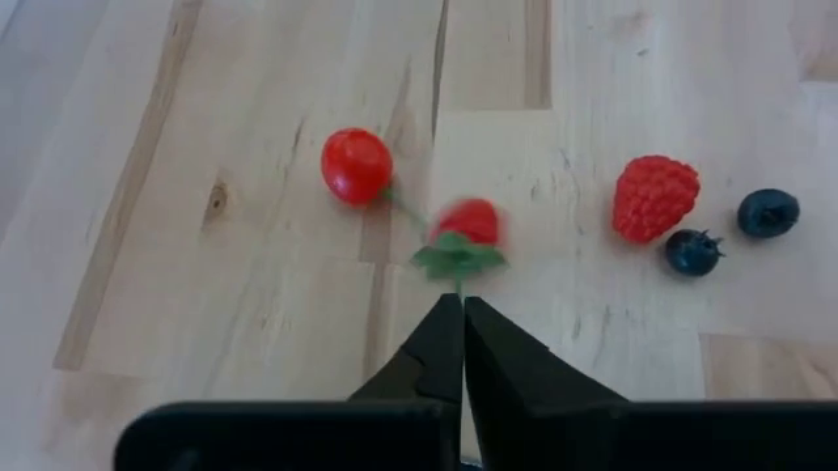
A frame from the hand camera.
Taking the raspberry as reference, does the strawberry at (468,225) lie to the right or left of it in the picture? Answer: Left.
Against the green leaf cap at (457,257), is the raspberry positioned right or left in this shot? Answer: Right.
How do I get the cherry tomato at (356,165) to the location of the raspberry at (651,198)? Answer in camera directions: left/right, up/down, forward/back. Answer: Right: 0.091m, down: 0.012m, back: 0.013m.
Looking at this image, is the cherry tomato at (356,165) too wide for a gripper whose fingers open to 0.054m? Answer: No.
